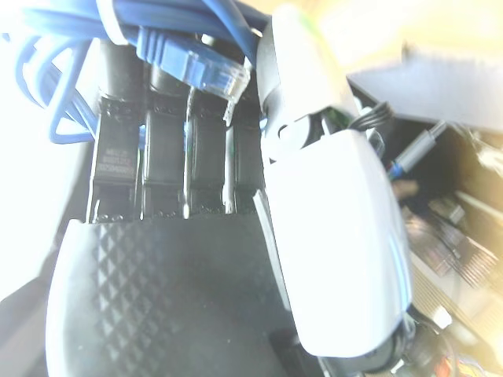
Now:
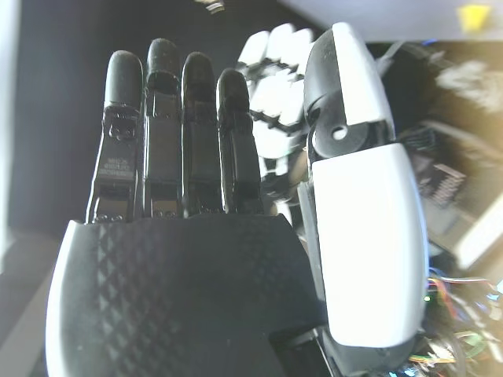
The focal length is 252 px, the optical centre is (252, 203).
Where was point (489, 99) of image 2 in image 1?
out of view
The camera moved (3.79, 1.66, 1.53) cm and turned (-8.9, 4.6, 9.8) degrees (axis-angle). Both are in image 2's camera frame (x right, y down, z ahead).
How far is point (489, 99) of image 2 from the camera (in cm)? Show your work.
Same point in image 1: out of view, so can't triangulate
Depth: about 83.5 cm
